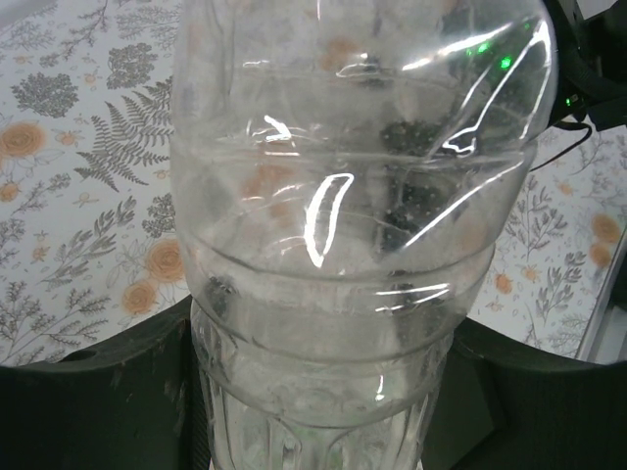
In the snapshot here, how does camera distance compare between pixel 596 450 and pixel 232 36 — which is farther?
pixel 232 36

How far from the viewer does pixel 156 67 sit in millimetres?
437

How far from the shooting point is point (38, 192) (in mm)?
360

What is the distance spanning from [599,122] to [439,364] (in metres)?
0.272

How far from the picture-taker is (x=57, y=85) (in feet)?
1.331

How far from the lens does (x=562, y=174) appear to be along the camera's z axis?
48.7 centimetres

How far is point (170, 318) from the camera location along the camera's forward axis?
0.334 feet

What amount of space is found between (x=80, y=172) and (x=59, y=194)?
29 millimetres

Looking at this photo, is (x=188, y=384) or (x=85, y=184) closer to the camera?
(x=188, y=384)

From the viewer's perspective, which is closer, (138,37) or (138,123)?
(138,123)

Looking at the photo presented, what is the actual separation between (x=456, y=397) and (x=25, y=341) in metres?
0.354

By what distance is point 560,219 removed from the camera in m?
0.459

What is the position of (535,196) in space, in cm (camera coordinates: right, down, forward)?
(27.6, -4.8, 46.5)

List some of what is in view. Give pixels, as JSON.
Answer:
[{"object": "clear bottle", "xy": [343, 246]}]

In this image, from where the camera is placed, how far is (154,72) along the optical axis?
43.4 cm

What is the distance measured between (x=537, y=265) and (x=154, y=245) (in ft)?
1.343

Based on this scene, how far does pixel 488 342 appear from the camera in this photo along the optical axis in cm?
8.6

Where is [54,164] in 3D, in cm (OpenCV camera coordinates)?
(-25.1, -7.1, 37.3)
